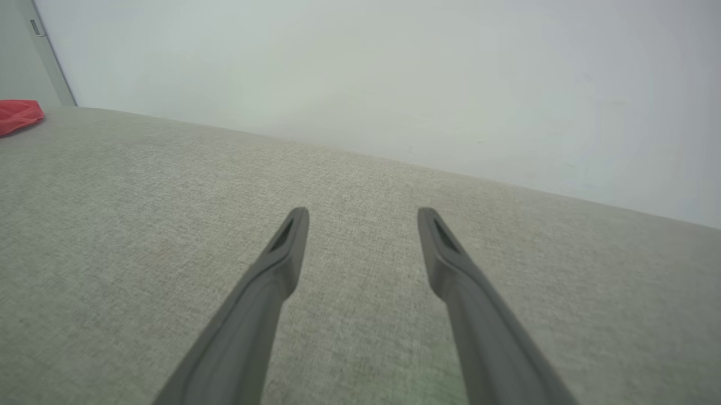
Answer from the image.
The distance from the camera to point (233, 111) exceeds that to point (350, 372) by 45.8 cm.
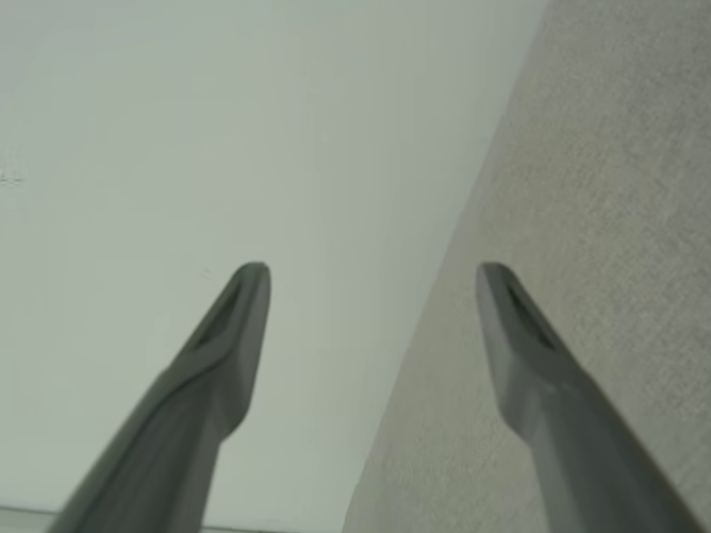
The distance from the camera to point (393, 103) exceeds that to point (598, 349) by 37.5 cm.
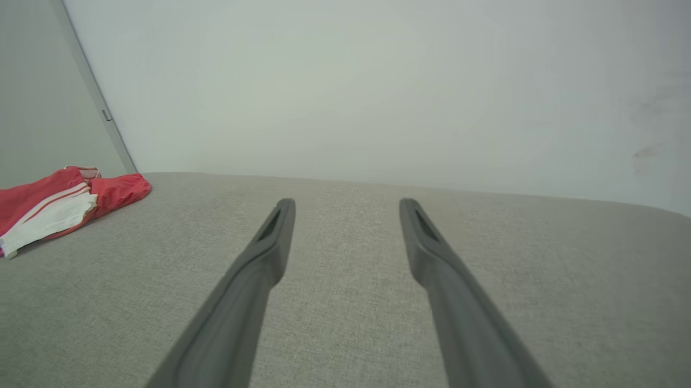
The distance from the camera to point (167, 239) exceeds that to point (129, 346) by 12.4 cm.
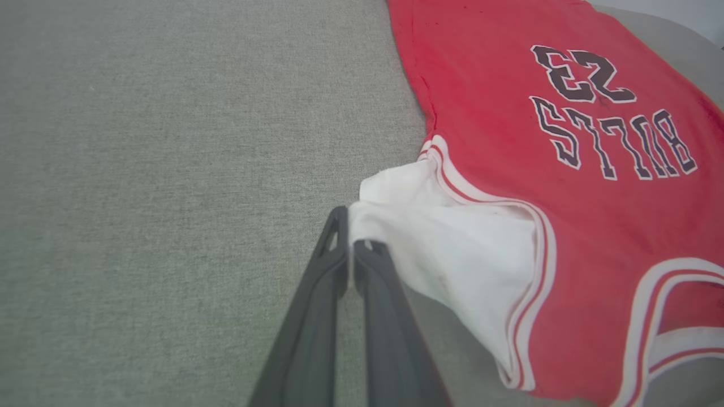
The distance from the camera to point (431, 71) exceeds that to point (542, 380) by 10.0 cm.
